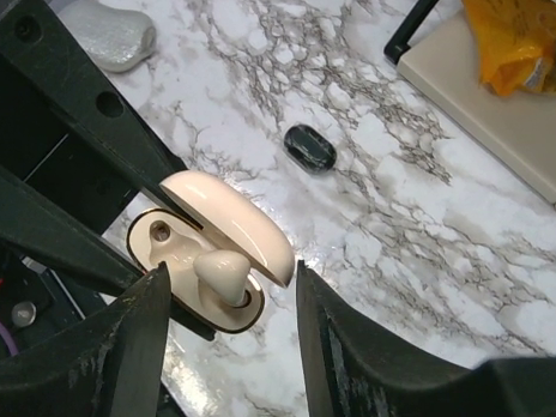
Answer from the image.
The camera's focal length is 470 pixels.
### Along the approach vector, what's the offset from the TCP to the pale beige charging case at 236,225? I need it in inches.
About 0.4 inches along the axis.

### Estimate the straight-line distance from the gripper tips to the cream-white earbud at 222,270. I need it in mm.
8 millimetres in a straight line.

